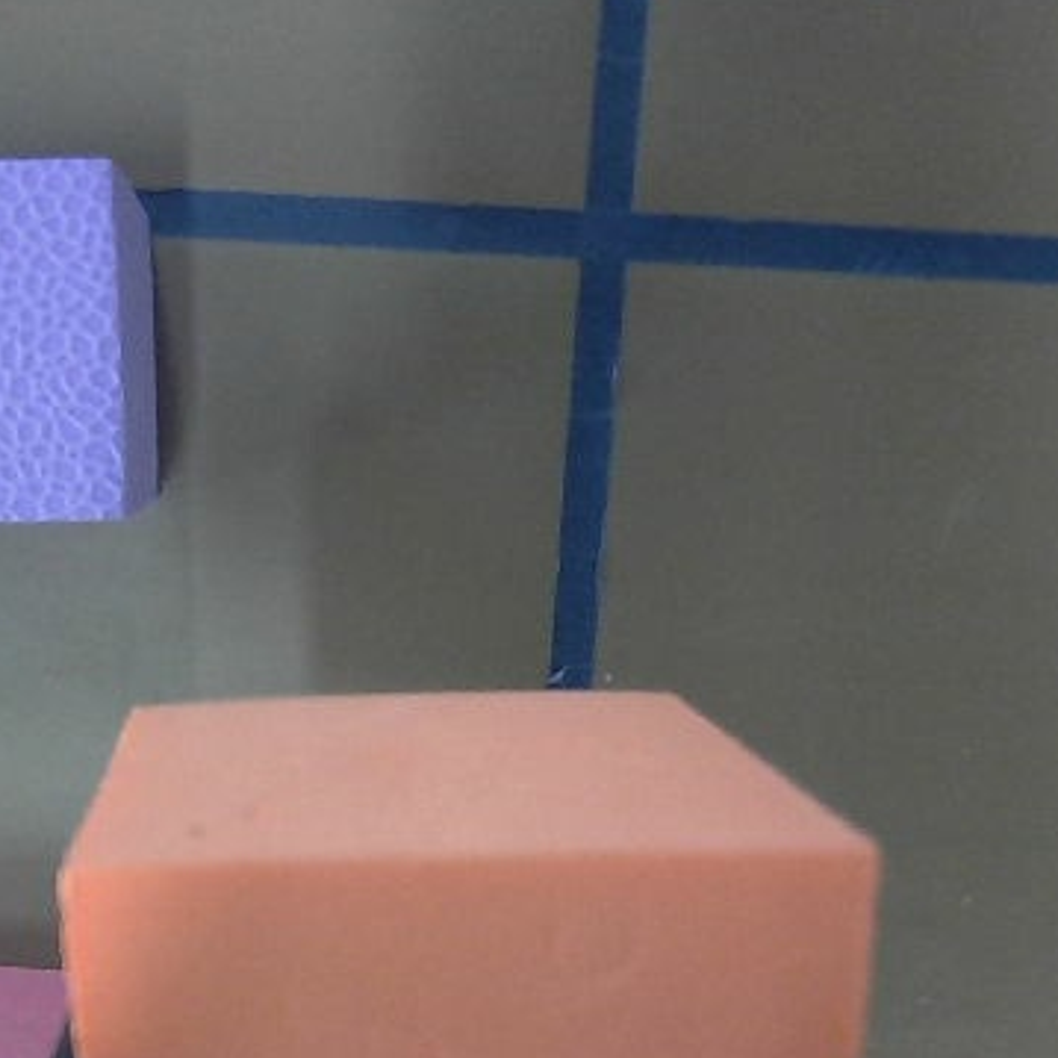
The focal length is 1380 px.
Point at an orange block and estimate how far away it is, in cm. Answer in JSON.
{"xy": [467, 991], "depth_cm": 10.8}
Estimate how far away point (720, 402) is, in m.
0.295
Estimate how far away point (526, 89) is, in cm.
28.3
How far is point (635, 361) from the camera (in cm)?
29.3
